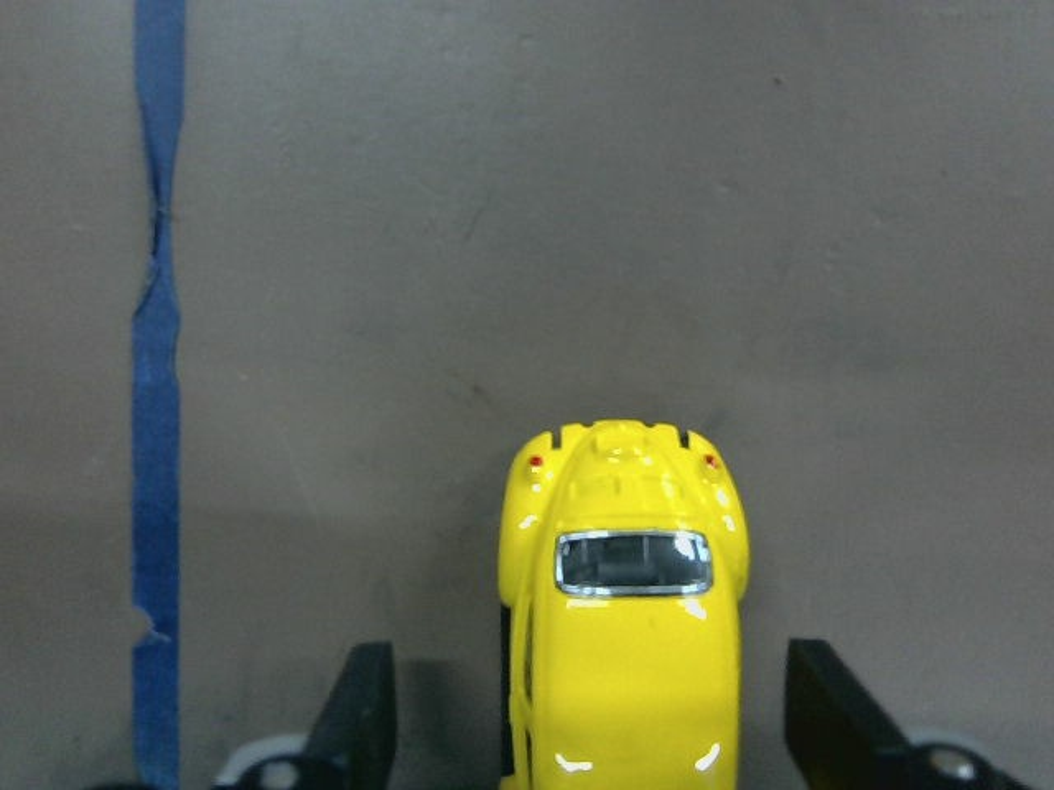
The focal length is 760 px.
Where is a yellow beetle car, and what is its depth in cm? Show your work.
Pixel: (623, 550)
Edge pixels: (503, 604), (736, 604)
Apparent size = 736 - 503 = 233 px
Real size: about 4.0 cm
Distance = focal length * real size / apparent size = 760 * 4.0 / 233 = 13.0 cm
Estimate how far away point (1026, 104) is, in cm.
15.2
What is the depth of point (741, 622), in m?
0.16
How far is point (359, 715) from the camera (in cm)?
11.7
